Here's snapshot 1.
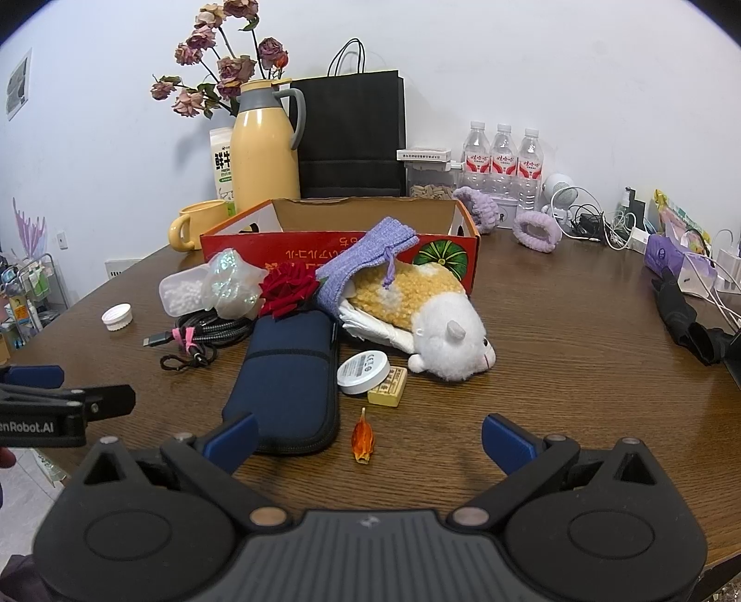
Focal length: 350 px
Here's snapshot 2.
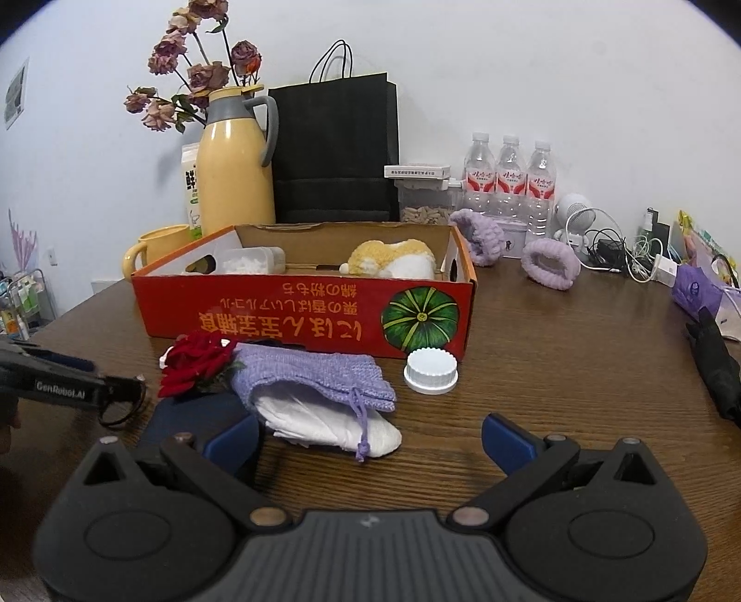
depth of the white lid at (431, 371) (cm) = 24.0
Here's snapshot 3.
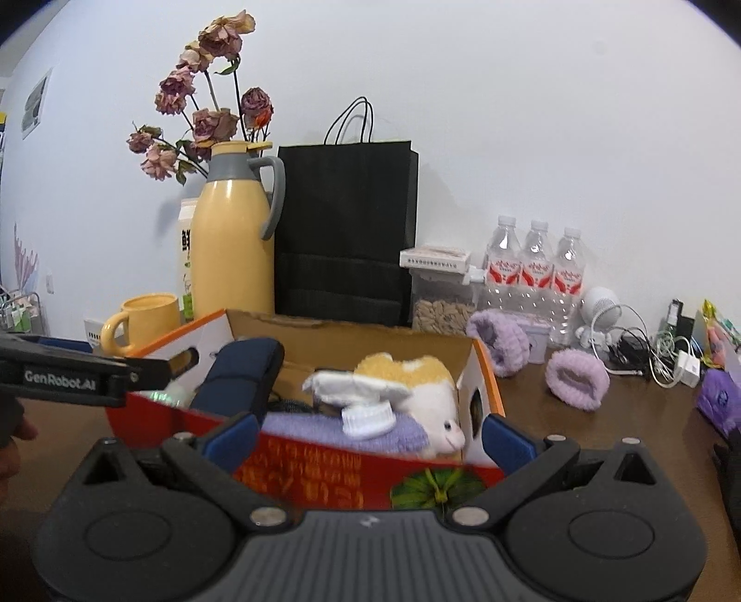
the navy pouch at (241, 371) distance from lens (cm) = 28.0
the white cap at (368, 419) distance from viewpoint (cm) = 24.0
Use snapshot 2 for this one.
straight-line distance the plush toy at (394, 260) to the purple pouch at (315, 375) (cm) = 22.2
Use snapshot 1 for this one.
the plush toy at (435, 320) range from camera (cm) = 24.6
